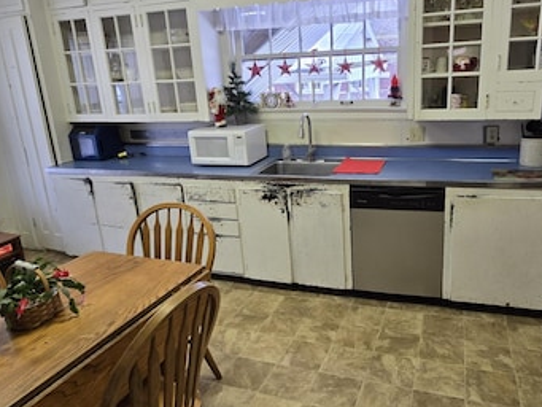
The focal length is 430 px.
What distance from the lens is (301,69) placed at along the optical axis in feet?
11.0

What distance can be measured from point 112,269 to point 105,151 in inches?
84.7

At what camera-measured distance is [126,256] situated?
2.09 meters

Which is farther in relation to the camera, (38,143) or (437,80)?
(38,143)

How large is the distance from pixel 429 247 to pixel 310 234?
775 millimetres

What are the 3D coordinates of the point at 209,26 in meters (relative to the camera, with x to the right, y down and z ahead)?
(-0.46, -1.36, 3.31)

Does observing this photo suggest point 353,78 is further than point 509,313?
Yes

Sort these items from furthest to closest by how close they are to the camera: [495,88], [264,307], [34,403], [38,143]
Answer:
[38,143]
[264,307]
[495,88]
[34,403]

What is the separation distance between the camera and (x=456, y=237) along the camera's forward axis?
8.21 feet

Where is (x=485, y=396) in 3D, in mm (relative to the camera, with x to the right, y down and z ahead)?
(1025, 916, 1964)

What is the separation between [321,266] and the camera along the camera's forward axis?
2921mm

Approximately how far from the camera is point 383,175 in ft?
8.69

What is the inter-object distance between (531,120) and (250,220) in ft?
6.37

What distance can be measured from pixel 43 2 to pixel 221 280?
2.65m

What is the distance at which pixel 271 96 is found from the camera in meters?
3.43

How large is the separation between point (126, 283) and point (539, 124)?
2.56m

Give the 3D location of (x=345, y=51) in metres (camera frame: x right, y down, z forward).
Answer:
(0.58, -1.15, 3.16)

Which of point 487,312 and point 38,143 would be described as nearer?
point 487,312

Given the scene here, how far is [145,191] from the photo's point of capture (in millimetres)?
3352

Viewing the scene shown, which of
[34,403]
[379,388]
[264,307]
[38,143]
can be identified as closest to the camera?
[34,403]

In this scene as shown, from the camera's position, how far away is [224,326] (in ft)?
9.08

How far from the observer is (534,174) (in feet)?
7.84

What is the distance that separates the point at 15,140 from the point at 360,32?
123 inches
